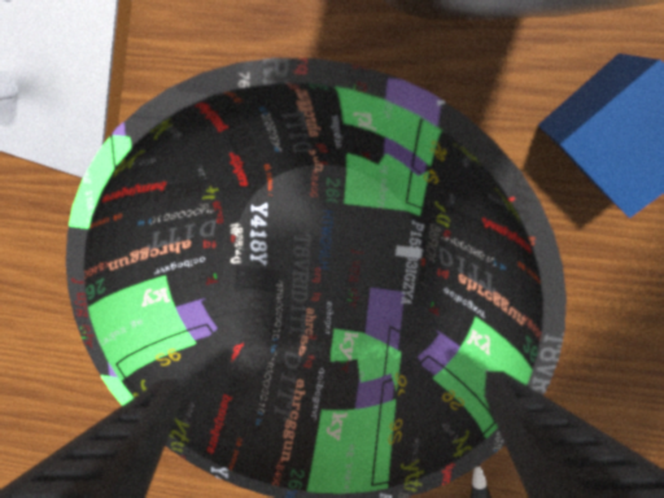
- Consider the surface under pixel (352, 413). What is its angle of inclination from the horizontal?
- 54 deg
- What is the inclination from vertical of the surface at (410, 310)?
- 46 deg
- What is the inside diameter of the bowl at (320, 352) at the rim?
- 5 inches
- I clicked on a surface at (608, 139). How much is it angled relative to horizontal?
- 0 deg
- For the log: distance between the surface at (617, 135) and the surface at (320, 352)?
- 4 inches
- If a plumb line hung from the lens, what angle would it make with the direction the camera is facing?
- 25 deg
